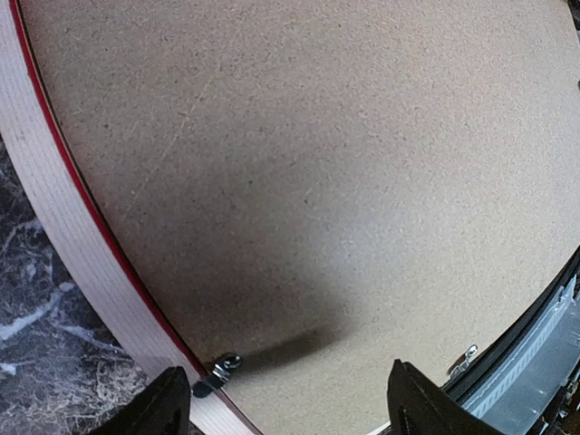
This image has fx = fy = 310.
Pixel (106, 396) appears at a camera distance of 104 millimeters.
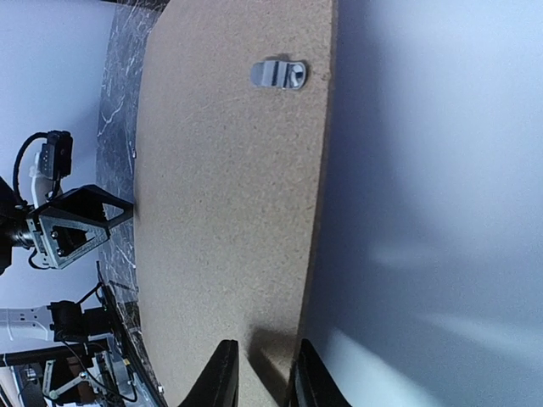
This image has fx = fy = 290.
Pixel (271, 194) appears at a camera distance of 93 millimeters.
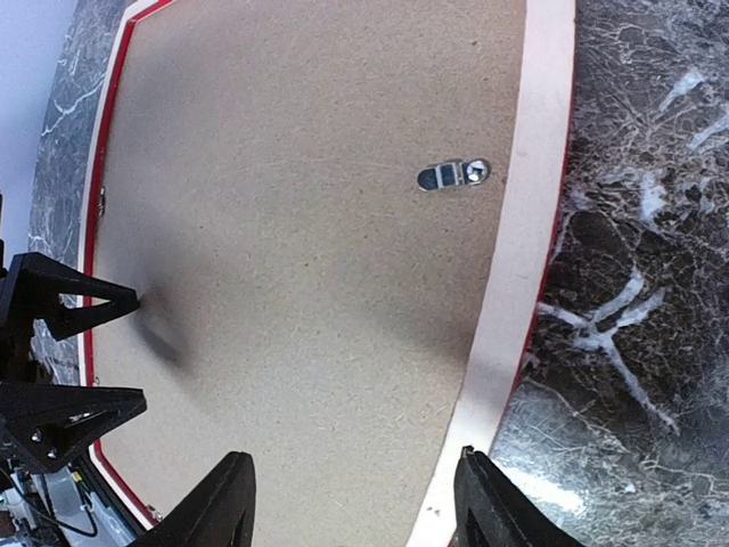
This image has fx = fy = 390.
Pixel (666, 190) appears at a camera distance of 94 millimeters.
